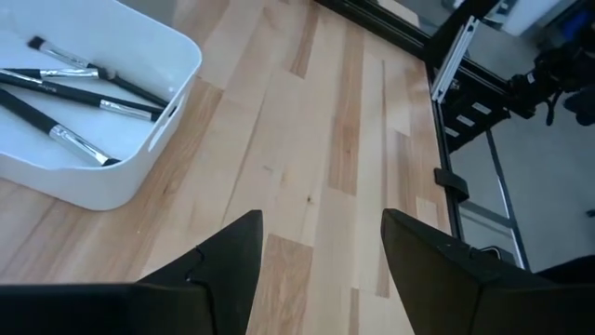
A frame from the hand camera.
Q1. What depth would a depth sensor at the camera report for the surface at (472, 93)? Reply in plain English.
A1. About 62.7 centimetres from the camera.

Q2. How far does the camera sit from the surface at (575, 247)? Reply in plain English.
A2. 204.6 centimetres, roughly.

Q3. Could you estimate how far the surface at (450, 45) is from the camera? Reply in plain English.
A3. Roughly 55.3 centimetres.

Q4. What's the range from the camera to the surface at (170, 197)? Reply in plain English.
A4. Roughly 25.6 centimetres from the viewpoint.

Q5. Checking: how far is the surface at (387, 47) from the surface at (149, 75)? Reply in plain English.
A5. Best guess: 43.2 centimetres.

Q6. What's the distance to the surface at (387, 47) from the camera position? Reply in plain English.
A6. It's about 55.4 centimetres away.

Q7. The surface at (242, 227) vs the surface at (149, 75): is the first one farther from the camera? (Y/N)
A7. N

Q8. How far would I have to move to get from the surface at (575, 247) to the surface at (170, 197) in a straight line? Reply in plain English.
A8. Somewhere around 273.8 centimetres.

